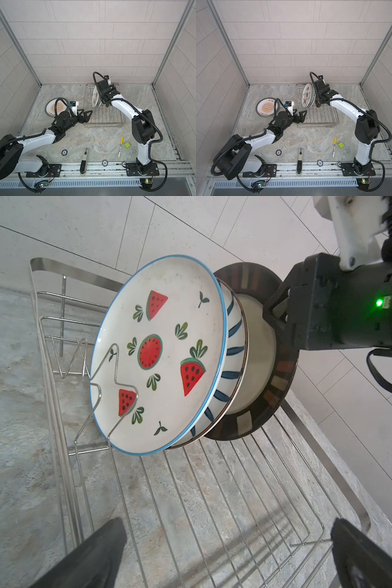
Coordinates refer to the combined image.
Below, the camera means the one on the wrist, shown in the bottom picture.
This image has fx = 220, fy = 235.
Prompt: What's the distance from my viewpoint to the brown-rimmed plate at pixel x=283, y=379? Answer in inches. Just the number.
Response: 9.5

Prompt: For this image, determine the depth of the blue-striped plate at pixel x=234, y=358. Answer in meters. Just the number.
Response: 0.217

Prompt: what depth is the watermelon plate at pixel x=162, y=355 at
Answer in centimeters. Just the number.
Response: 25.5

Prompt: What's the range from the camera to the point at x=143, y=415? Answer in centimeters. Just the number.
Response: 25.4

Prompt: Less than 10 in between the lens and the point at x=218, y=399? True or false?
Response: true

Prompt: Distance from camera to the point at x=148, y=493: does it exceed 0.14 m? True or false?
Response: true

